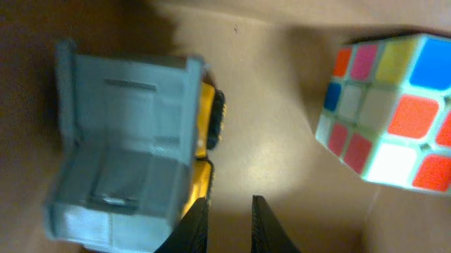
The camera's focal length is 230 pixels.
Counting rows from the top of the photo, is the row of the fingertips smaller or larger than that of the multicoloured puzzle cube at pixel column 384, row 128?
Larger

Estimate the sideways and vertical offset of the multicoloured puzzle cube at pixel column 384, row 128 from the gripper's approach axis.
61 millimeters to the right, then 35 millimeters up

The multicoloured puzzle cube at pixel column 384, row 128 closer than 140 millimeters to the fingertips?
Yep

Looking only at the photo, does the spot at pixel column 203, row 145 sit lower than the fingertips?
Nope

